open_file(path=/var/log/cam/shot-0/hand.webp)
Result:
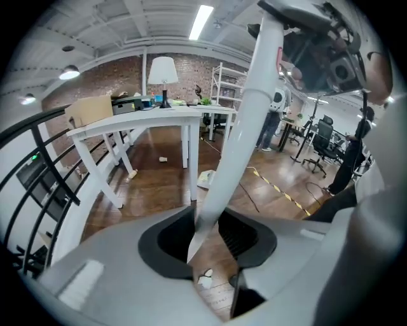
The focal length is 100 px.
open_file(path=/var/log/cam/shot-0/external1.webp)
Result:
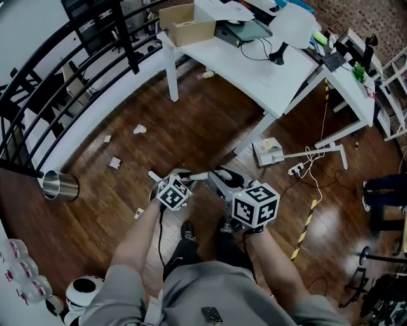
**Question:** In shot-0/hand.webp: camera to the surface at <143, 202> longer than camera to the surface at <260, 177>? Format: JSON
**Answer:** {"result": false}

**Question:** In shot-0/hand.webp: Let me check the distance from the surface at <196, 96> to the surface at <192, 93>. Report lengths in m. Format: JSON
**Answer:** {"result_m": 0.14}

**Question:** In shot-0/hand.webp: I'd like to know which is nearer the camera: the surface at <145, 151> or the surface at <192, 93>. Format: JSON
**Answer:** {"result": "surface at <145, 151>"}

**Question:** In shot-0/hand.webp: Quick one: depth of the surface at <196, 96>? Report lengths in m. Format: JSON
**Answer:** {"result_m": 2.86}

